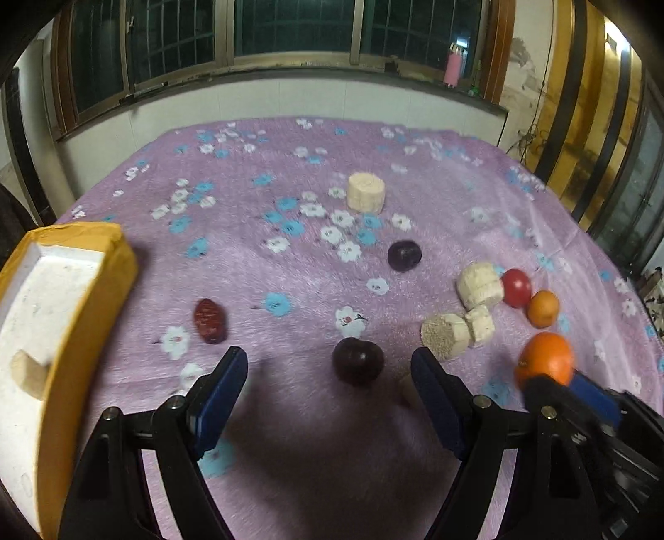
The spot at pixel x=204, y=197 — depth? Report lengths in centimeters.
23.9 centimeters
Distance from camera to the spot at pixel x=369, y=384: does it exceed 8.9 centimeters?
yes
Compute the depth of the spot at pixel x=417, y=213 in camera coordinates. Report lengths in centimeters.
23.6 centimeters
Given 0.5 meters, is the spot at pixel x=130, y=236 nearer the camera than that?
yes
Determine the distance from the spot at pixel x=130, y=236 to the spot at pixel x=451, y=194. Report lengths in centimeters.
35.5 centimeters
